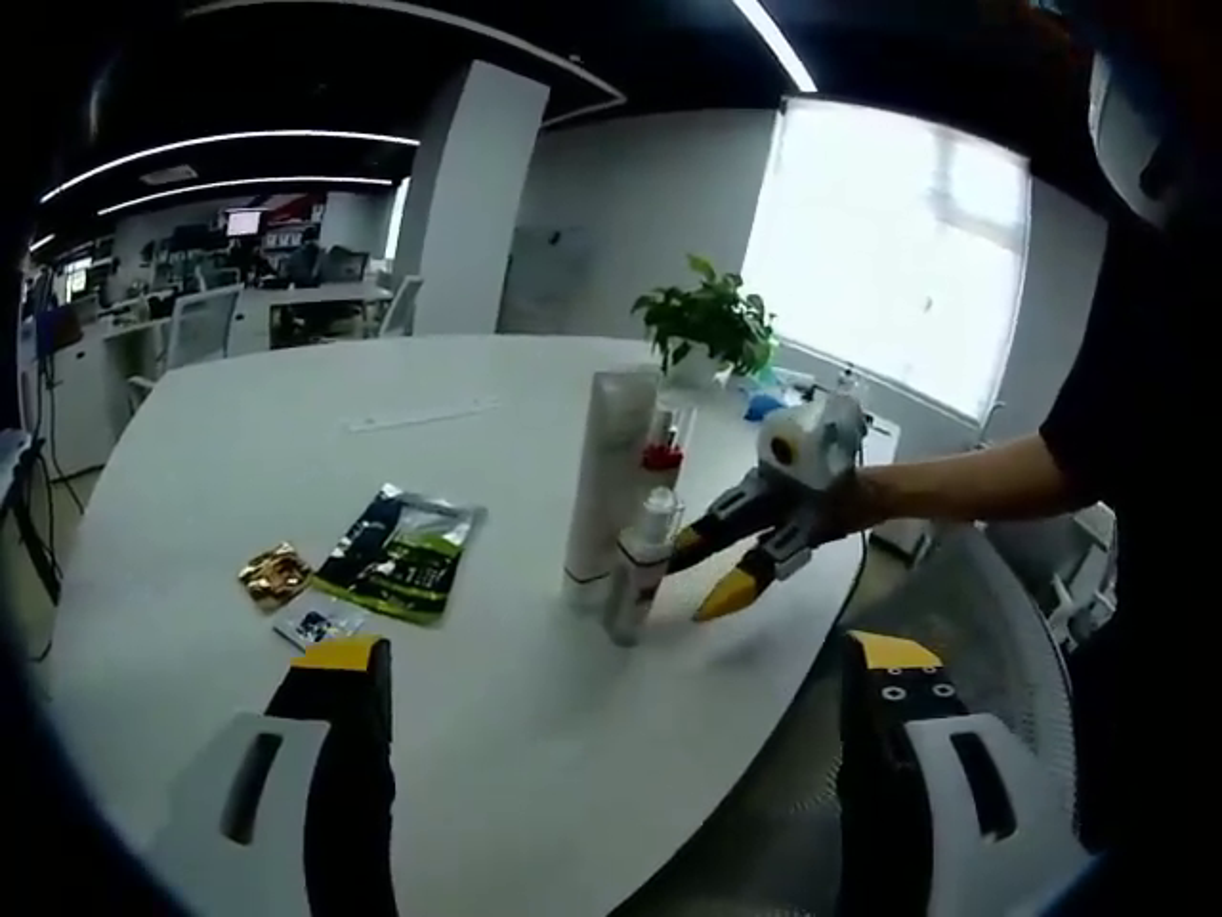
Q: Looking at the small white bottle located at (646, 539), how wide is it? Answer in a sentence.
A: The span of the small white bottle located at (646, 539) from edge to edge is 1.3 inches.
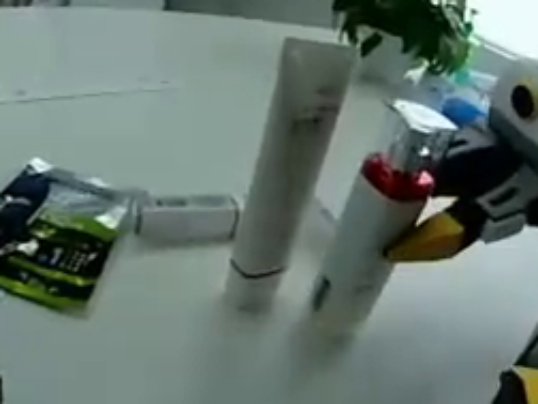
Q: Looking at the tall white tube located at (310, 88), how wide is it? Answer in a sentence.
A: The span of the tall white tube located at (310, 88) from edge to edge is 1.5 inches.
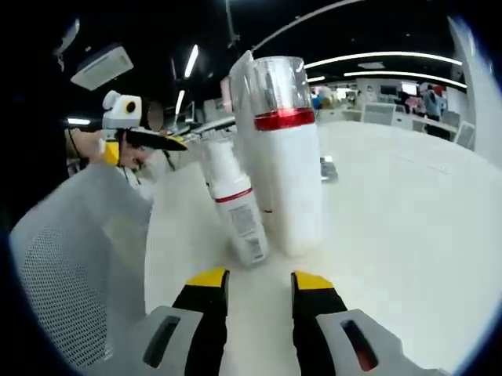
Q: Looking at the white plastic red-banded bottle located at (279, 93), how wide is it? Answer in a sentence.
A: The span of the white plastic red-banded bottle located at (279, 93) from edge to edge is 1.5 inches.
